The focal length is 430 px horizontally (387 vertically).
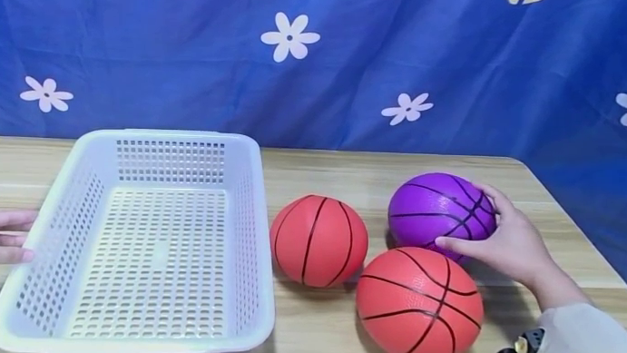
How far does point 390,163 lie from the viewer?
842 mm

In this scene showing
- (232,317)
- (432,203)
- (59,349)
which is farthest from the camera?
(432,203)

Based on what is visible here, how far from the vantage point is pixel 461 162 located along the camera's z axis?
2.925ft

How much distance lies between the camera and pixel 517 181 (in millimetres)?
844

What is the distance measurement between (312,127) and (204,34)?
275mm

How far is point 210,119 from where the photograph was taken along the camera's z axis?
2.325ft

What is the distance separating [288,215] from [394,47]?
0.333 metres

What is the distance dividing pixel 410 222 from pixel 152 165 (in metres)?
0.384

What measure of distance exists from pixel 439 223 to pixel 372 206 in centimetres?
16.0

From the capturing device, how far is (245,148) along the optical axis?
0.626 metres

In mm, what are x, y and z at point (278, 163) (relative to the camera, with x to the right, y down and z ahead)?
(-64, -26, 769)

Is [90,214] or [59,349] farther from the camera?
[90,214]

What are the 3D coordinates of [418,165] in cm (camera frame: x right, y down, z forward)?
(19.6, -2.5, 85.7)

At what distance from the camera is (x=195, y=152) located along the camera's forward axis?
2.100 feet

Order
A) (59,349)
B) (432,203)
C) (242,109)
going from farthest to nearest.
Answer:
(242,109)
(432,203)
(59,349)

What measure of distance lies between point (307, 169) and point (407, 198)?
0.214 metres

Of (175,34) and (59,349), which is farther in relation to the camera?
(175,34)

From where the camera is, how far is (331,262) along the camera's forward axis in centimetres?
51.9

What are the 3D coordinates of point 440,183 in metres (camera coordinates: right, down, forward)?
(0.165, 0.009, 0.602)

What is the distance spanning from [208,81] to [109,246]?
30.8cm

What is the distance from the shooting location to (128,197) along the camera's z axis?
0.625m

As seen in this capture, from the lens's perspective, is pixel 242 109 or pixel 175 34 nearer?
pixel 175 34

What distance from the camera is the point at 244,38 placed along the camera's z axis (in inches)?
24.13
